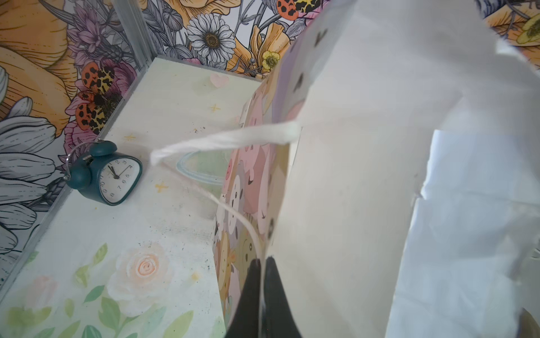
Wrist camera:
(1) Check whether the distance from the camera to the teal alarm clock at pixel x=107, y=174 is below 20 in.
(1) No (2) Yes
Solution: 2
(2) Tell me: the surface at x=270, y=38 or the surface at x=119, y=272, which is nearer the camera?
(1) the surface at x=119, y=272 (2) the surface at x=270, y=38
Solution: 1
(3) Depth order question: does the surface at x=105, y=58 come after the surface at x=160, y=318 going away from the camera?
(1) Yes (2) No
Solution: 1
(4) If you stretched a string from the surface at x=270, y=38 straight to the teal alarm clock at pixel x=107, y=174, how long would it be?
(1) 35.1 in (2) 72.4 in (3) 149.1 in (4) 17.0 in
Solution: 4
